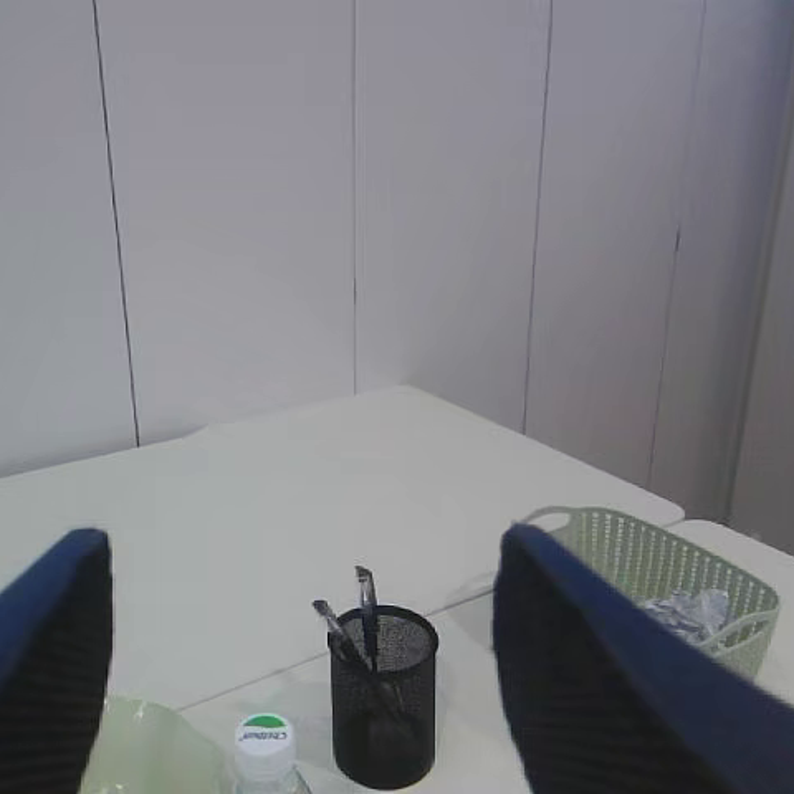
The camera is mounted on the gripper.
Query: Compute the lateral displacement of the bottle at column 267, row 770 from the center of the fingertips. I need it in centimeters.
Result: It comes to 1.5 cm left.
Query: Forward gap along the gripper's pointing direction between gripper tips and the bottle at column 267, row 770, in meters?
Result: 0.210 m along the approach axis.
